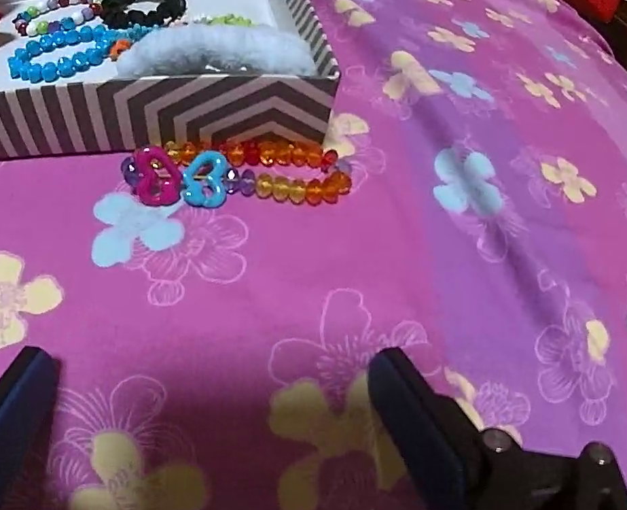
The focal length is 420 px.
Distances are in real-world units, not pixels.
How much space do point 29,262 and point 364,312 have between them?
0.118 metres

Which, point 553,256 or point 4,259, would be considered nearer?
point 4,259

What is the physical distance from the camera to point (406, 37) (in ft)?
0.915

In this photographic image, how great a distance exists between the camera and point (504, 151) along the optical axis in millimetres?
212

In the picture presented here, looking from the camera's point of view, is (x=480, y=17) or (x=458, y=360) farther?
(x=480, y=17)

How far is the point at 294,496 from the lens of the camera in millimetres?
100

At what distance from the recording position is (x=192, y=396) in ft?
0.360

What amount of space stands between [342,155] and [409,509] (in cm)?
14.1

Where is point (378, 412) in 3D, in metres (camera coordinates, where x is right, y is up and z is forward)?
(0.020, -0.044, 0.113)

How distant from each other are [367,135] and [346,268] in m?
0.079

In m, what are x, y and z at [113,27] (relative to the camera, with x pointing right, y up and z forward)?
(-0.123, 0.150, 0.219)

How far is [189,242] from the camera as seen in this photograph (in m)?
0.139

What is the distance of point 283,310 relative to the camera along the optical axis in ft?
0.432

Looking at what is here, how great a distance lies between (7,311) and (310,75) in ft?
0.453

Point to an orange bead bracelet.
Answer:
(275, 173)

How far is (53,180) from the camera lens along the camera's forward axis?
143 mm

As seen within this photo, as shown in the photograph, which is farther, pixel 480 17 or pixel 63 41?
pixel 480 17

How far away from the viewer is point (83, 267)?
12.5 cm
